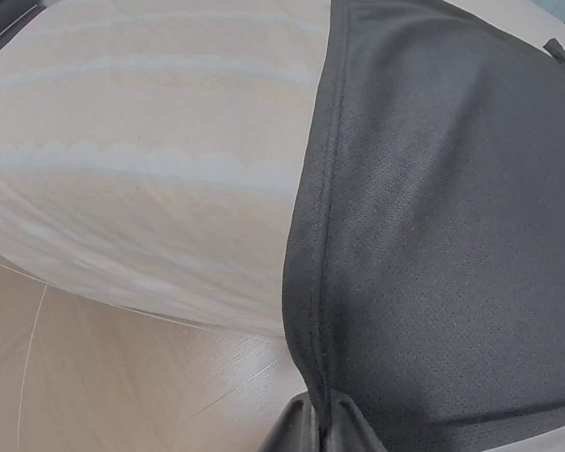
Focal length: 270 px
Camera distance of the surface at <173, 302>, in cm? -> 28.0cm
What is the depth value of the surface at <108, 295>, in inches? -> 12.2in
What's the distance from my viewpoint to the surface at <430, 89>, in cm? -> 15.2cm
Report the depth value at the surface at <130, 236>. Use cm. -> 17.2cm
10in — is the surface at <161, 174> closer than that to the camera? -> yes
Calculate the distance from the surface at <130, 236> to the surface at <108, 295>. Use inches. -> 7.9in
